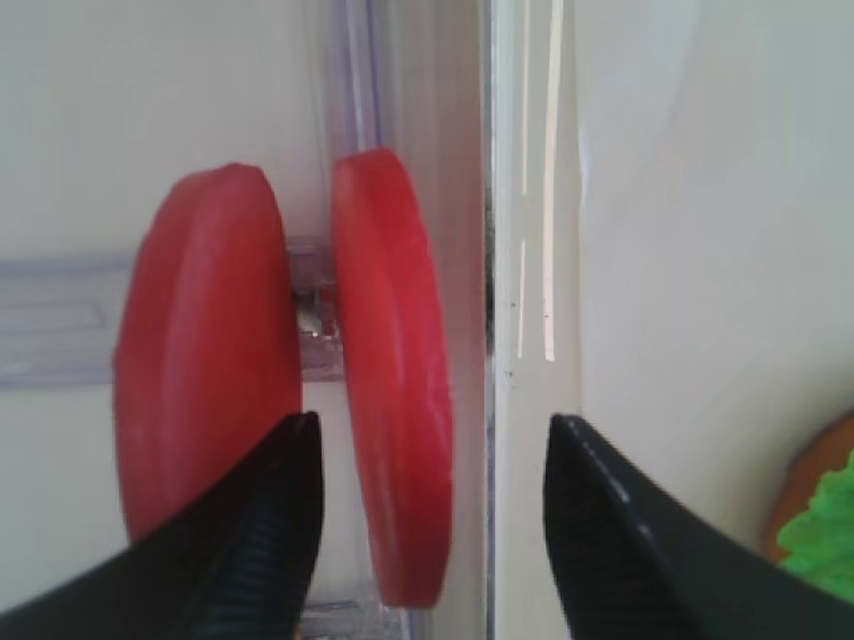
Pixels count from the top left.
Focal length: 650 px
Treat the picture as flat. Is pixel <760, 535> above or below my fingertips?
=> below
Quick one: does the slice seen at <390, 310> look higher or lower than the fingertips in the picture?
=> higher
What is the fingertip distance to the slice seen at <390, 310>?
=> ~42 millimetres
